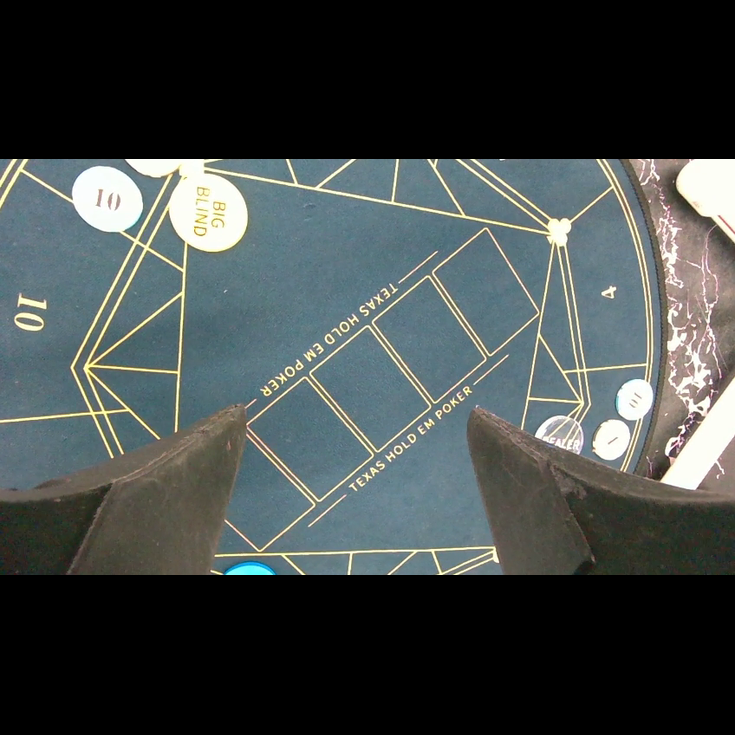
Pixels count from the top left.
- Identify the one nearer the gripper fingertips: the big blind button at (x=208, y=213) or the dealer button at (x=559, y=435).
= big blind button
